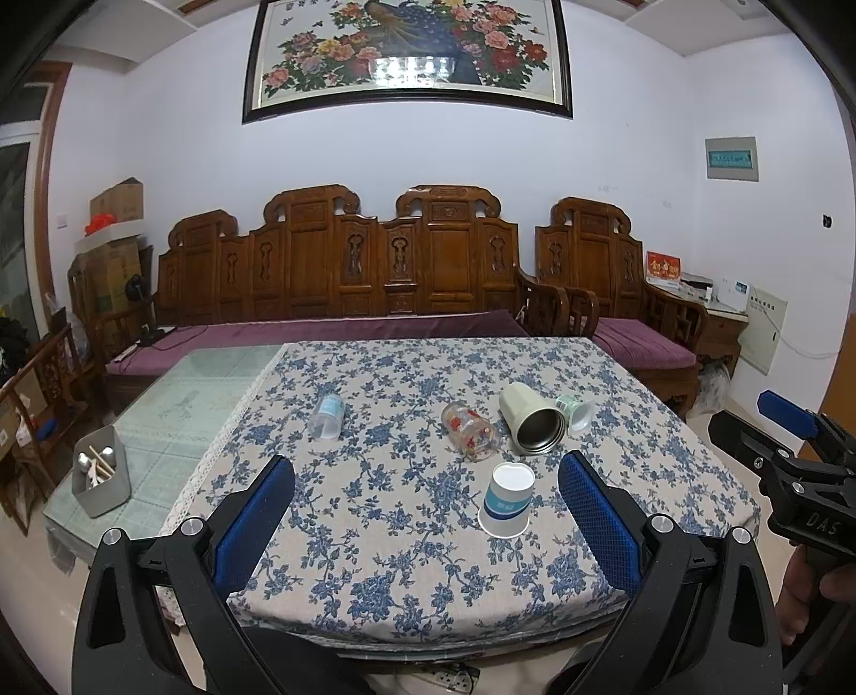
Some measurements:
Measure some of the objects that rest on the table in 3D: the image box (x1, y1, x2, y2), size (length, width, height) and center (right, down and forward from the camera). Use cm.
white paper cup: [478, 462, 536, 539]; [5.8, 5.8, 8.5]; [10.3, 19.5, 36.9] cm

